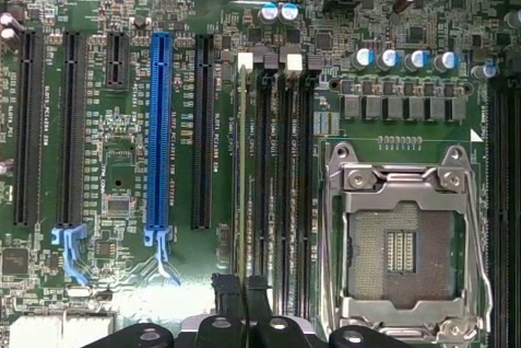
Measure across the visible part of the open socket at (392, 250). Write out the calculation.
True size ≈ 7.9 cm
Opposite edges: (321, 248), (483, 253)
Apparent size = √((483 − 321)² + (253 − 248)²) = 162 px
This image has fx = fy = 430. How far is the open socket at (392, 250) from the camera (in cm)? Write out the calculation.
Distance from the camera = focal length × true size ÷ apparent size = 430 × 7.9 ÷ 162 = 21.0 cm
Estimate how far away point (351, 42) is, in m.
0.211
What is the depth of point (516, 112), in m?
0.209
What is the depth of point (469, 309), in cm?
20.3
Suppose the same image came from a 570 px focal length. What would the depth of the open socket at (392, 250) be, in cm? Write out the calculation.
Distance from the camera = focal length × true size ÷ apparent size = 570 × 7.9 ÷ 162 = 27.8 cm
